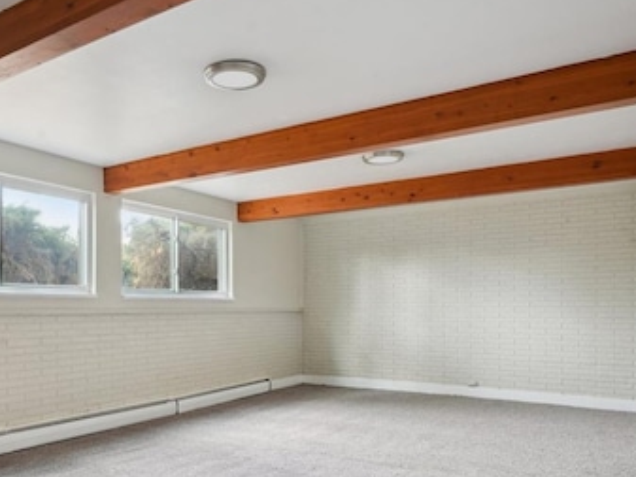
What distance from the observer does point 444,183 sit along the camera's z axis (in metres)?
6.33

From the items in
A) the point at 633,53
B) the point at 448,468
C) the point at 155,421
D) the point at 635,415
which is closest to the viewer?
the point at 633,53

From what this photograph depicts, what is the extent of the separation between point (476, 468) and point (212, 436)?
2112 millimetres

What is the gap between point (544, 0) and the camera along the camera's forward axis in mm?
2869

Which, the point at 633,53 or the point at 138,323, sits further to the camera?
the point at 138,323

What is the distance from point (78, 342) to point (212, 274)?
2.55 metres

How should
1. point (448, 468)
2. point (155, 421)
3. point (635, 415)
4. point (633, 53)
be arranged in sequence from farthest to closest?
point (635, 415) → point (155, 421) → point (448, 468) → point (633, 53)

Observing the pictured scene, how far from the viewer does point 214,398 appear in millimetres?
6544

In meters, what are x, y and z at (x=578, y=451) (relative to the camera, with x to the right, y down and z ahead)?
(1.98, 1.68, 4.92)

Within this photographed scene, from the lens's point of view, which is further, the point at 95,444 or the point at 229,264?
the point at 229,264

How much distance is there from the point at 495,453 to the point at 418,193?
2747mm

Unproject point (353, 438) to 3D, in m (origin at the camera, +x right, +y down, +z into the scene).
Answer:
(0.29, 1.73, 5.07)

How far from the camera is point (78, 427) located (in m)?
4.74

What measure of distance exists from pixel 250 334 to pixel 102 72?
4.89 meters

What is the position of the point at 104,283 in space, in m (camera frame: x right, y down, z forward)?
(-2.03, 0.43, 5.33)

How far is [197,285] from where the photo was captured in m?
7.00

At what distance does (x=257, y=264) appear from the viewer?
7948 millimetres

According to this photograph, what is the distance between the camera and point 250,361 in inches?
298

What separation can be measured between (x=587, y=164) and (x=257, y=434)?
374cm

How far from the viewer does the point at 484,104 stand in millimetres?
3859

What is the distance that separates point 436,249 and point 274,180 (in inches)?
109

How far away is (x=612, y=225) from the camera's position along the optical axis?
7253 millimetres

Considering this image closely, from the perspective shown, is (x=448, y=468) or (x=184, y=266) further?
(x=184, y=266)
